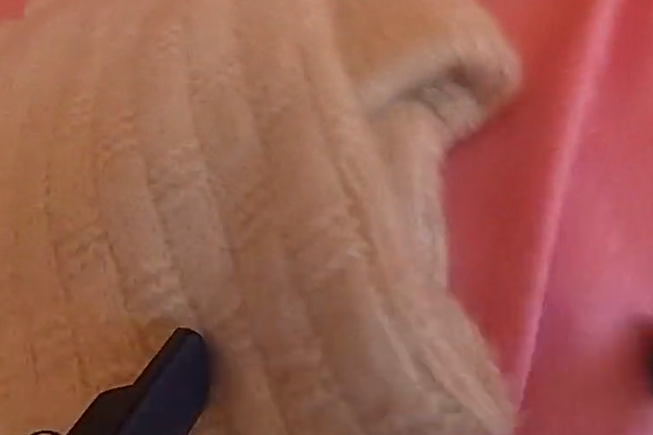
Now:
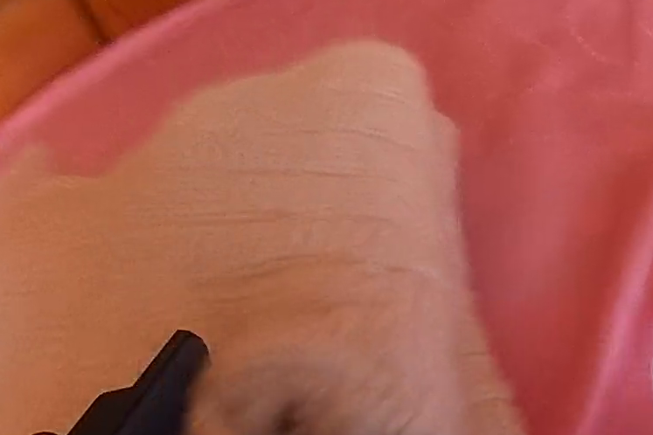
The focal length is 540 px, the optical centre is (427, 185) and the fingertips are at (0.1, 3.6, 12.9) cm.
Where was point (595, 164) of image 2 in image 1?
out of view
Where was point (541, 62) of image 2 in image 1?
out of view
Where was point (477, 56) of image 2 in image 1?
out of view
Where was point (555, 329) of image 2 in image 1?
[541, 16]
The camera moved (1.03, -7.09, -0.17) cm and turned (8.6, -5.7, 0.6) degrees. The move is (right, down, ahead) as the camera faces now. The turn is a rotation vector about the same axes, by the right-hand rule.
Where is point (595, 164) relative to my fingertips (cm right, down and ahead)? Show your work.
In image 1: out of view, so can't triangulate
Depth ~ 19.6 cm
Right of the camera ~ 6.3 cm
Down from the camera ~ -0.8 cm
From the fingertips = (right, down, depth) - fingertips = (6.3, -0.8, 19.6) - (0.1, 3.6, 12.9) = (6.2, -4.4, 6.7) cm
Between the fingers? no
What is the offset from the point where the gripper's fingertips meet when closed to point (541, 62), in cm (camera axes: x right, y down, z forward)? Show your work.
In image 1: out of view, so can't triangulate
Depth ~ 25.1 cm
Right of the camera ~ 5.5 cm
Down from the camera ~ -5.9 cm
From the fingertips = (right, down, depth) - fingertips = (5.5, -5.9, 25.1) - (0.1, 3.6, 12.9) = (5.4, -9.5, 12.2) cm
Between the fingers? no
